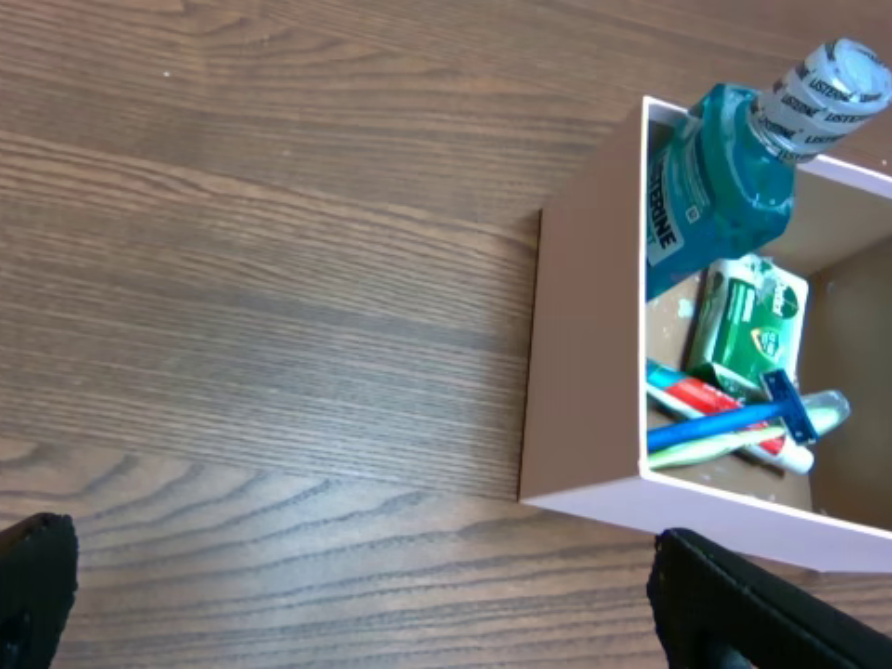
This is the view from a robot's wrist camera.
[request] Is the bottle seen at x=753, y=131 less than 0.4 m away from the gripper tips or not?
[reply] yes
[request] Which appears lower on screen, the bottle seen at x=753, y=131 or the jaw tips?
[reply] the jaw tips
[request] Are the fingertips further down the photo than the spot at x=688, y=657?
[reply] no
